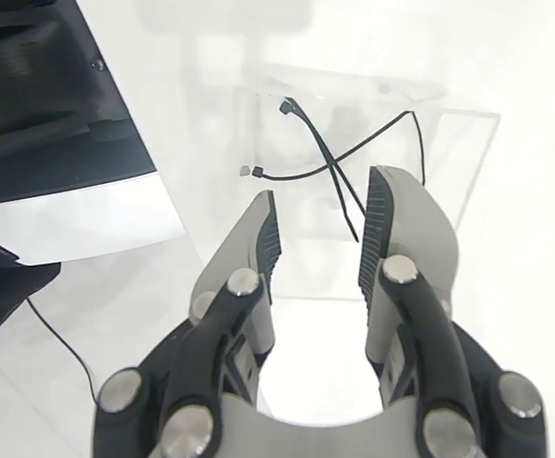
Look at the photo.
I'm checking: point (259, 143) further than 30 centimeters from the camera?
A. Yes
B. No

B

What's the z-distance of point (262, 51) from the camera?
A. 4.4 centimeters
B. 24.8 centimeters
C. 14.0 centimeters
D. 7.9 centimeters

C

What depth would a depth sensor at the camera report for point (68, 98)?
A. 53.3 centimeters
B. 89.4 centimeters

A

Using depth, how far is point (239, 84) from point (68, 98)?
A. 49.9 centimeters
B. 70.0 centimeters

A

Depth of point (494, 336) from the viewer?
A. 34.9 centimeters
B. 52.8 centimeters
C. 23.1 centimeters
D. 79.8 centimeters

C

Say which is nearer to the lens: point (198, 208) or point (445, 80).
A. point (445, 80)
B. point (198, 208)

A

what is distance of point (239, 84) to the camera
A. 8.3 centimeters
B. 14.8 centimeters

B

